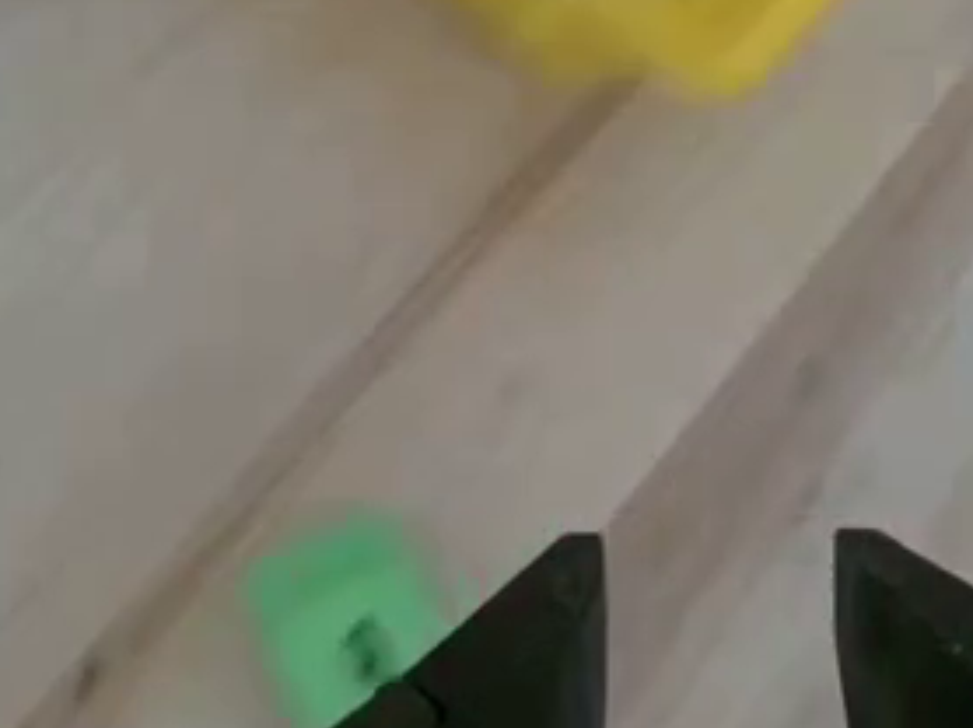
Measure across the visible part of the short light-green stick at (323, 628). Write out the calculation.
Physical size ≈ 2.6 cm
Opposite edges: (263, 659), (429, 576)
Size in the image = √((429 − 263)² + (659 − 576)²) = 186 px
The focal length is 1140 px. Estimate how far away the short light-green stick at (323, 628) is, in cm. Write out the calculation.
Distance = focal length × physical size ÷ size in the image = 1140 × 2.6 ÷ 186 = 15.9 cm
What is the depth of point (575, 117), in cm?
18.1
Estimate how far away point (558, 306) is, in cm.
18.0
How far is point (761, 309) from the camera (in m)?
0.194
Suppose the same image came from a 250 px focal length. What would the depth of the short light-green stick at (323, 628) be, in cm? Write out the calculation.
Distance = focal length × physical size ÷ size in the image = 250 × 2.6 ÷ 186 = 3.5 cm
